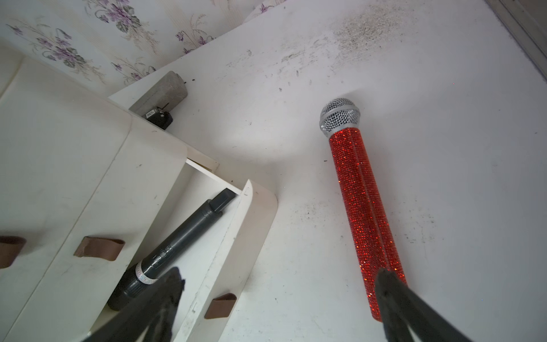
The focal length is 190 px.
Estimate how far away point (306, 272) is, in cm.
23.9
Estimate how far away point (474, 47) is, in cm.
24.5
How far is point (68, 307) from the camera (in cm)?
22.4
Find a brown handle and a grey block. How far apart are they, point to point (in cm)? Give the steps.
Brown handle: at (95, 247), depth ≈ 20.9 cm
Grey block: at (168, 91), depth ≈ 42.0 cm
Gap in the image plane ≈ 24.2 cm
Depth gap = 42.0 - 20.9 = 21.1 cm
Total distance = sqrt(gap in the image plane^2 + depth gap^2) = sqrt(24.2^2 + 21.1^2) = 32.1 cm
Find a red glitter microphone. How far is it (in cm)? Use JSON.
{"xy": [339, 122], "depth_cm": 23.5}
